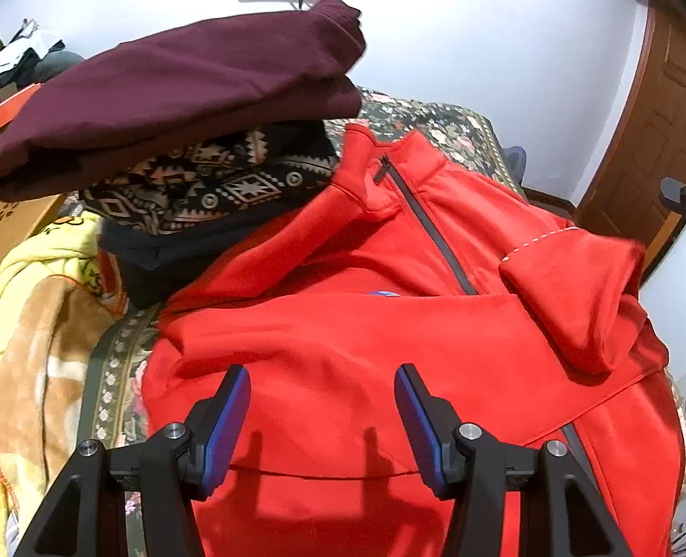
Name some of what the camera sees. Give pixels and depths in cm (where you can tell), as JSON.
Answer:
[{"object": "yellow blanket", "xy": [35, 331]}, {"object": "red zip-up jacket", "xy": [373, 331], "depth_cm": 23.5}, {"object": "wooden door", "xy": [665, 119]}, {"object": "folded maroon garment", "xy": [181, 94], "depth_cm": 13.6}]

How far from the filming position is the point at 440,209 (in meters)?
0.318

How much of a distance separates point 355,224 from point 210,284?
14.5cm

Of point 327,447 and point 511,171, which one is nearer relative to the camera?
point 327,447

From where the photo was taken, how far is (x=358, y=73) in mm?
1159

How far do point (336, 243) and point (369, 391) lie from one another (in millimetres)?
143

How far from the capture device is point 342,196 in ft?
0.739

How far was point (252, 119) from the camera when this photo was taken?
171mm

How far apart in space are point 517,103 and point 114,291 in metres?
1.817

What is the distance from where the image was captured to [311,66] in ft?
0.555

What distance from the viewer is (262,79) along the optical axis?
16.0cm

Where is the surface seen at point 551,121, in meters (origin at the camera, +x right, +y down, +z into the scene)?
(1.211, -0.916, 1.315)

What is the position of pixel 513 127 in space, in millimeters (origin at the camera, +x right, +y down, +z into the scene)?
(947, -835, 1368)

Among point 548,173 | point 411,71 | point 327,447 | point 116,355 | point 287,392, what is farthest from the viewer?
point 548,173

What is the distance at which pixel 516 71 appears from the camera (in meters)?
1.121

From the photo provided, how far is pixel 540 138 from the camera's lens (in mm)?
1406

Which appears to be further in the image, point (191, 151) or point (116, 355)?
point (116, 355)

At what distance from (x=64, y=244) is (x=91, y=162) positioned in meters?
0.242
